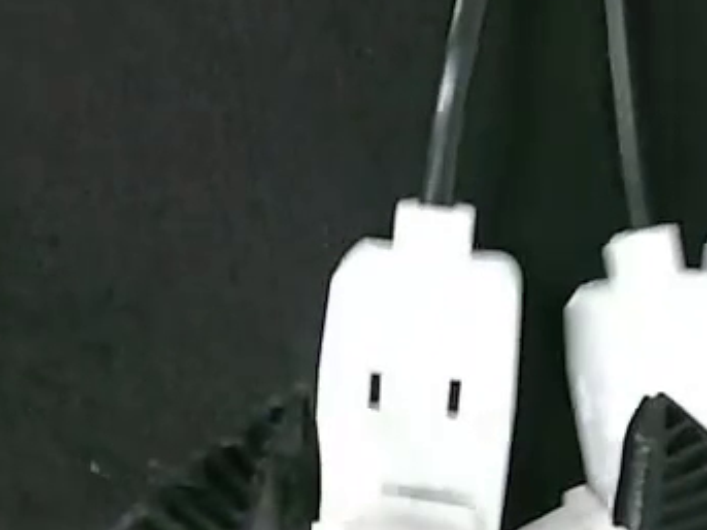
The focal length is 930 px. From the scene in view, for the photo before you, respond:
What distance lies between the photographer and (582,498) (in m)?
0.151

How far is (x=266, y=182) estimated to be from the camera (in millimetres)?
157

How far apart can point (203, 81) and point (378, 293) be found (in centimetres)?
5.2

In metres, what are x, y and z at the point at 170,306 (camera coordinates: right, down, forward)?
(-0.031, 0.007, 0.158)

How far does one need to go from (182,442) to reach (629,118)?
0.307ft

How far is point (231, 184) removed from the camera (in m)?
0.156

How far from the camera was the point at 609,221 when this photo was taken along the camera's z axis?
15.8 centimetres

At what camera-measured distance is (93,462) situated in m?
0.160

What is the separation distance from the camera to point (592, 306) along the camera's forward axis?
0.143m

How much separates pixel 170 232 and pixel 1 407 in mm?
41

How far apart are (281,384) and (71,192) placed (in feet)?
0.153

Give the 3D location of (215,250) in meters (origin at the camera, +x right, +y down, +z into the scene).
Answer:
(-0.023, -0.002, 0.157)

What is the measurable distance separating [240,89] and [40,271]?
0.145 ft

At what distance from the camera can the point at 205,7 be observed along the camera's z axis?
0.154 meters

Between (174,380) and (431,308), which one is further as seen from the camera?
(174,380)

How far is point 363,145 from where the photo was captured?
0.513 feet

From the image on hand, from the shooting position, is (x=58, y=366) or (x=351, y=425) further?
(x=58, y=366)

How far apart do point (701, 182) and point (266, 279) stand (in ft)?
0.247

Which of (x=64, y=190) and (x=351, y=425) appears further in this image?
(x=64, y=190)

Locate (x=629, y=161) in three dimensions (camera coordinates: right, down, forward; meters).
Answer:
(0.047, -0.017, 0.156)

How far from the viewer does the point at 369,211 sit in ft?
0.516
